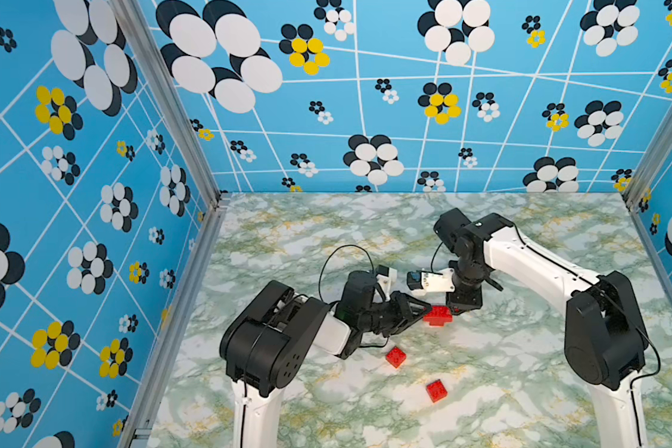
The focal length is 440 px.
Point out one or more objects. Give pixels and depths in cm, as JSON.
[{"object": "small red lego brick", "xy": [437, 392], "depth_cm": 86.6}, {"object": "red lego brick", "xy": [397, 357], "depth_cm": 91.2}]
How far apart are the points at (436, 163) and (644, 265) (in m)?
0.580
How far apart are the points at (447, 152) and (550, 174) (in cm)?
30.5
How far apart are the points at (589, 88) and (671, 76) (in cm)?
17.4
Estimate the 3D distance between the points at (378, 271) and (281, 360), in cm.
43.8
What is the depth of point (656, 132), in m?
1.101
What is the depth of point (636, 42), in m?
0.927
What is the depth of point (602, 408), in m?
0.611
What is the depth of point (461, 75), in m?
0.992
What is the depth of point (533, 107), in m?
1.060
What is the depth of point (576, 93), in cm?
101.8
